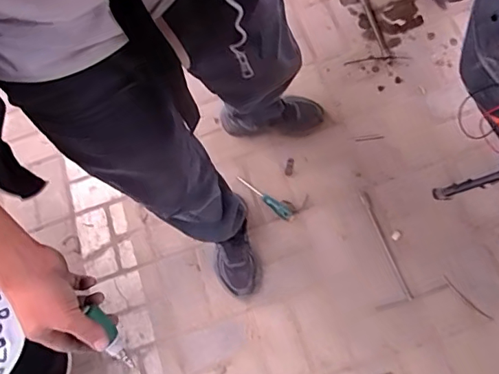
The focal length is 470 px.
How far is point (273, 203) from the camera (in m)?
1.259
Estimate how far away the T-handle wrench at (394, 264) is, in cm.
119.4
